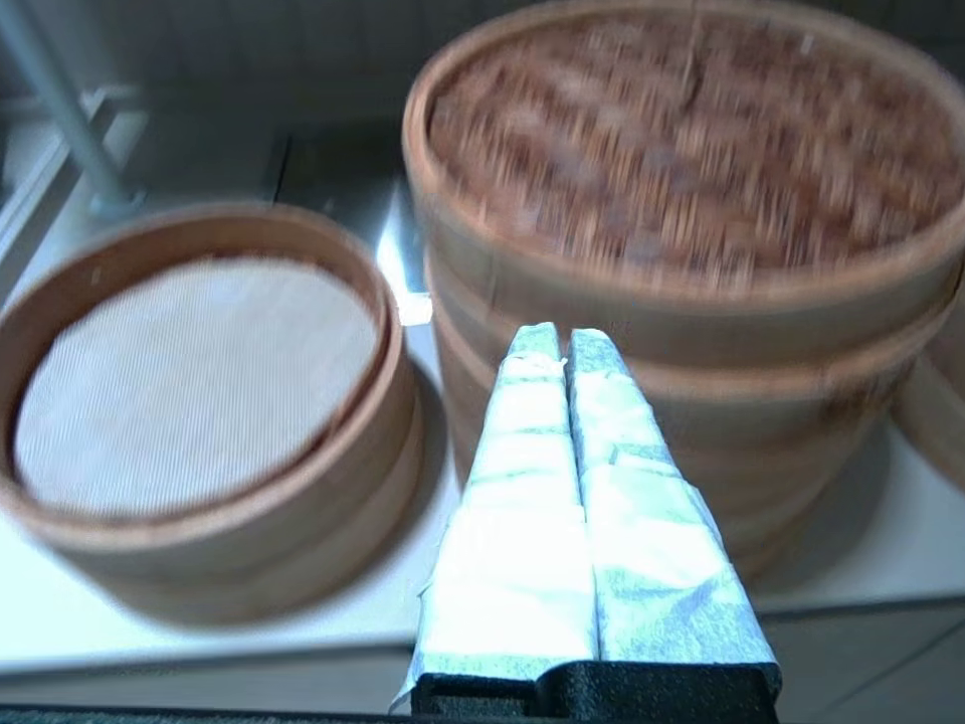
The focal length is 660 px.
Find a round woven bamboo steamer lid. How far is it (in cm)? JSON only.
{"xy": [228, 554], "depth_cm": 36.6}
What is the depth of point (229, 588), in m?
0.397
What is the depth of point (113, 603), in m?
0.466
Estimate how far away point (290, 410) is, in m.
0.426
